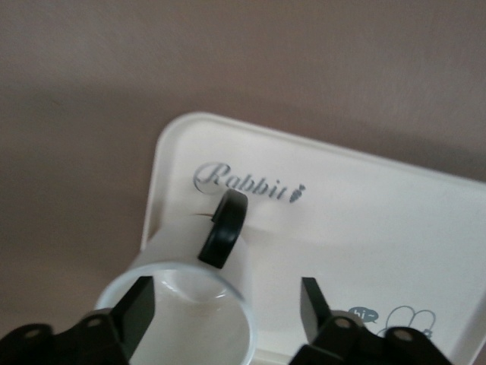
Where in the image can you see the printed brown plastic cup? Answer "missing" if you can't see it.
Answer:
missing
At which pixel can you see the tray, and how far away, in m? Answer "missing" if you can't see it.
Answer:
[364, 228], 0.239 m
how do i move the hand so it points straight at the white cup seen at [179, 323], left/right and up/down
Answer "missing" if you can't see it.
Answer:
left: 0.041 m, down: 0.051 m
